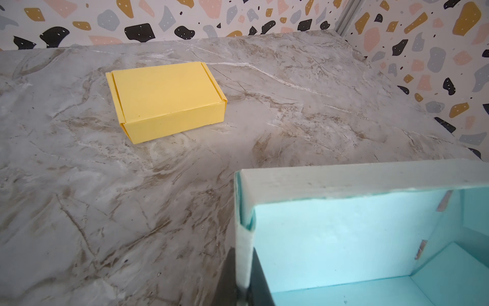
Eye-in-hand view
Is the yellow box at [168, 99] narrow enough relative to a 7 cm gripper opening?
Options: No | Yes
No
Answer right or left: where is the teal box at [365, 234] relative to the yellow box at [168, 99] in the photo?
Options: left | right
right
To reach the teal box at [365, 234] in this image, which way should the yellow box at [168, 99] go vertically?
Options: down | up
down
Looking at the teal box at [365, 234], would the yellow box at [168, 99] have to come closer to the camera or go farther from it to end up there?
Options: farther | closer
closer
